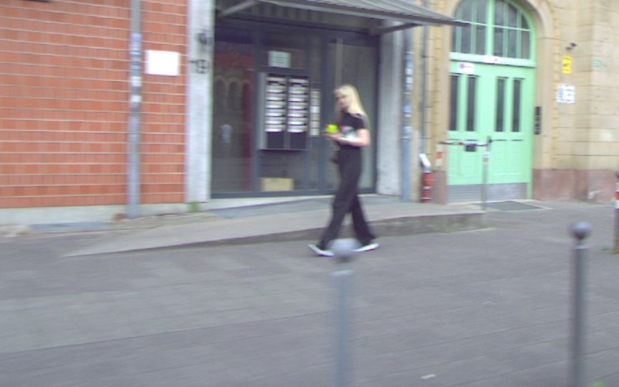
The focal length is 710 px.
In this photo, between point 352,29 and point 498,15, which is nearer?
point 352,29

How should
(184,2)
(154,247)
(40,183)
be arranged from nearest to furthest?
1. (154,247)
2. (40,183)
3. (184,2)

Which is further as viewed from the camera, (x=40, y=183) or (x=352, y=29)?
(x=352, y=29)

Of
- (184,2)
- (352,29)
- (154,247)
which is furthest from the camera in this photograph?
(352,29)

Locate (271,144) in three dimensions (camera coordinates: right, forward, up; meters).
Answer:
(-0.55, 10.35, 0.69)

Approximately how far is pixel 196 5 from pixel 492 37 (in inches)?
281

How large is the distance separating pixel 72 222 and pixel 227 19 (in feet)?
11.4

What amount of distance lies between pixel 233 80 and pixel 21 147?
438 centimetres

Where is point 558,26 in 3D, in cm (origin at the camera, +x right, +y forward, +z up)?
(460, 1291, 297)

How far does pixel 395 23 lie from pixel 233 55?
2880 millimetres

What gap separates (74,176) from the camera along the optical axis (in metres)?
8.75

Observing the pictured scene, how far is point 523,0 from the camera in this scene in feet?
41.9

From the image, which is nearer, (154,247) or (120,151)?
(154,247)

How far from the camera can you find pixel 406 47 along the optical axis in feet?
36.3

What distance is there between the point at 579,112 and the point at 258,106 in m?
6.59

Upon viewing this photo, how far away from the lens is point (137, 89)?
880 centimetres

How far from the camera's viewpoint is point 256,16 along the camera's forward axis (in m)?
10.2

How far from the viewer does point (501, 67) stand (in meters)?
12.6

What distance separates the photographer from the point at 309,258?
23.1 ft

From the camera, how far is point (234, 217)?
887 cm

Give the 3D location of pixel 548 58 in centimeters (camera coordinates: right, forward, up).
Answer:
(443, 1293, 240)

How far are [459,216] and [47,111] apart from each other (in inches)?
209

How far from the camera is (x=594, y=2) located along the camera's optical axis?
12916mm
